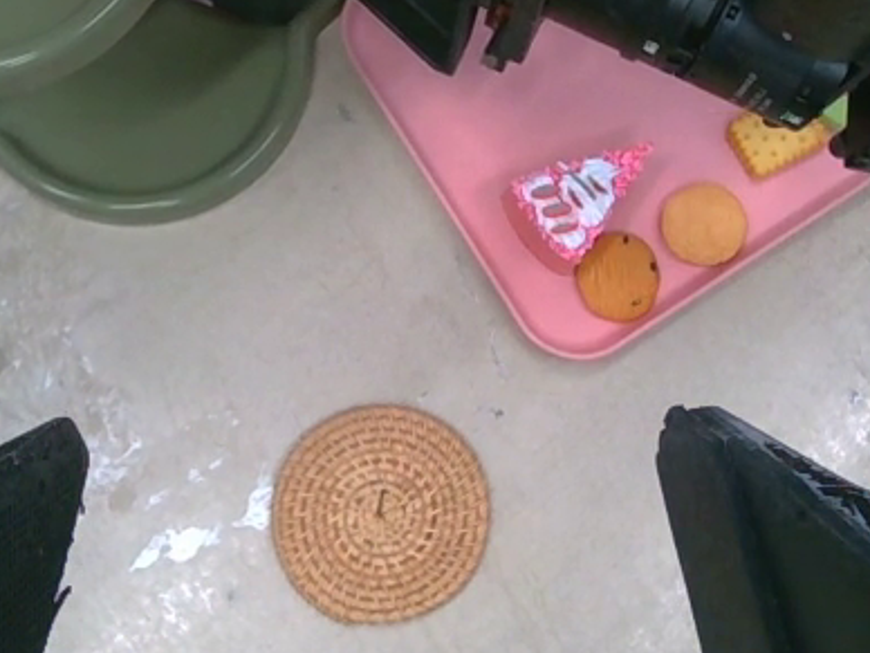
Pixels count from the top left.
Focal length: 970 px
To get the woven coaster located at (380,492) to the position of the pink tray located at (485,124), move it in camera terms 2.0 in to the right, 6.9 in up and 1.6 in forward.
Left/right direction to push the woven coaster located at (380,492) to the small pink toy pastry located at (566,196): right.
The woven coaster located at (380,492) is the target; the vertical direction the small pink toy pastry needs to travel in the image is down.
